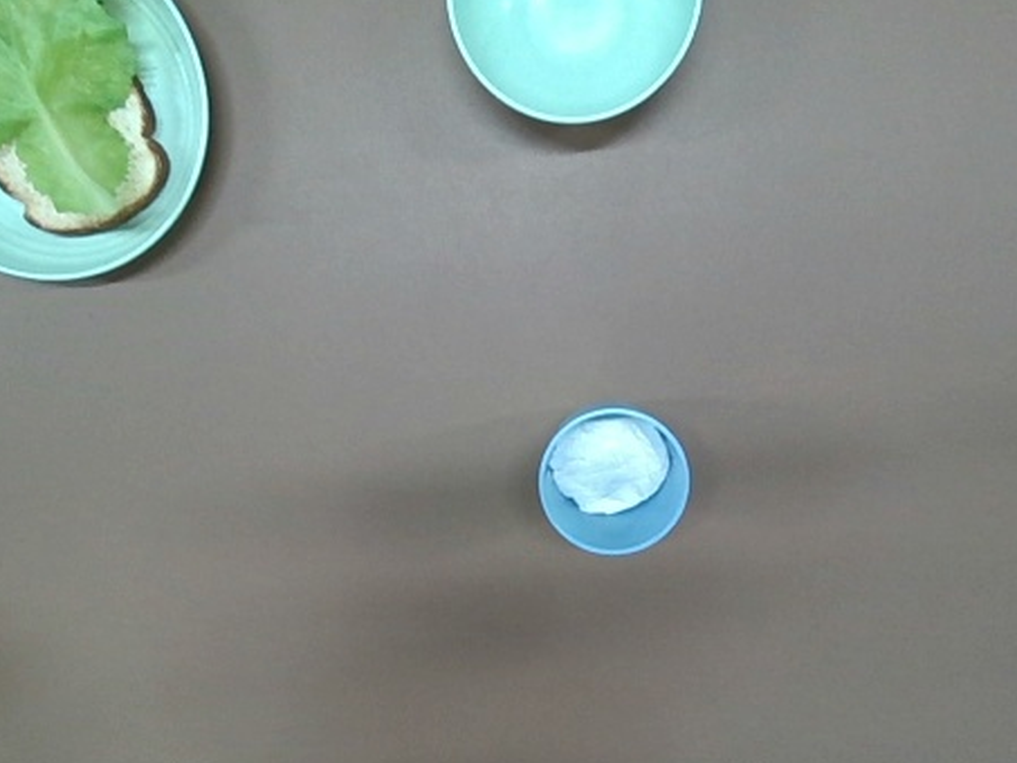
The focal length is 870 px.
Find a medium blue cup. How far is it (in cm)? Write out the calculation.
Location: (605, 532)
Edge pixels: (561, 428), (666, 533)
Apparent span = sqrt((666 - 561)**2 + (533 - 428)**2) = 148 px
Actual span ~ 9.2 cm
Depth = focal length * actual span / apparent span = 870 * 9.2 / 148 = 54.1 cm
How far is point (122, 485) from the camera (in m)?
0.57
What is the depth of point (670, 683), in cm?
59.2
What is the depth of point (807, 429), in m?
0.55
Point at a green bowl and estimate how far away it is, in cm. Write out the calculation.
Location: (575, 10)
Edge pixels: (450, 19), (697, 19)
Apparent span = 697 - 450 = 247 px
Actual span ~ 13.5 cm
Depth = focal length * actual span / apparent span = 870 * 13.5 / 247 = 47.6 cm
